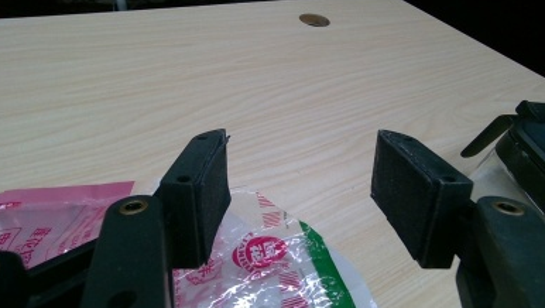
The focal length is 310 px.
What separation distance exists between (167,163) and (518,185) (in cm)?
24.5

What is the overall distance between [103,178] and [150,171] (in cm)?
3.3

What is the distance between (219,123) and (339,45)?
239 mm

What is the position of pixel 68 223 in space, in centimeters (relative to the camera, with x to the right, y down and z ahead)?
(-11.3, 3.9, 17.2)

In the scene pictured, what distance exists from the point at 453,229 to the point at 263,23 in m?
0.435

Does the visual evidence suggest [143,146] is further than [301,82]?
No

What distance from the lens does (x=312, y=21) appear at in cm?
47.7

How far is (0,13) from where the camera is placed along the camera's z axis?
1298 mm

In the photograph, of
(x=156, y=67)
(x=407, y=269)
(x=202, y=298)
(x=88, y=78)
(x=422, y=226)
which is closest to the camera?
(x=422, y=226)

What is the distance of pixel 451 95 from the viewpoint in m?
0.375

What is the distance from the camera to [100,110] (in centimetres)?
28.0

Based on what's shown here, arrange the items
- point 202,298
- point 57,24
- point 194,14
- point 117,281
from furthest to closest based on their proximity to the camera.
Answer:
1. point 194,14
2. point 57,24
3. point 202,298
4. point 117,281

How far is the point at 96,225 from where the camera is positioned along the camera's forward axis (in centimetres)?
16.4

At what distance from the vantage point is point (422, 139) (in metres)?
0.308

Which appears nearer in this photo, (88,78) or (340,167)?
(340,167)

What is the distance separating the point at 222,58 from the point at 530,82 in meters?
0.435

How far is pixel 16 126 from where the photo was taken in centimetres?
25.6

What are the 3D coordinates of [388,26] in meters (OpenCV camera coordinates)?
(0.195, -0.213, 0.504)

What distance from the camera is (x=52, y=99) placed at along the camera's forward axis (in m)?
0.283

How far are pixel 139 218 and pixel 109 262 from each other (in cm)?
1.3

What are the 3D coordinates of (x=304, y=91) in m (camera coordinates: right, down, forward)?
(0.036, -0.070, 0.340)

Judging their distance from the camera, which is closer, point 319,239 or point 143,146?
point 319,239

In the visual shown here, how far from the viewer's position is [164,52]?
1.184 ft
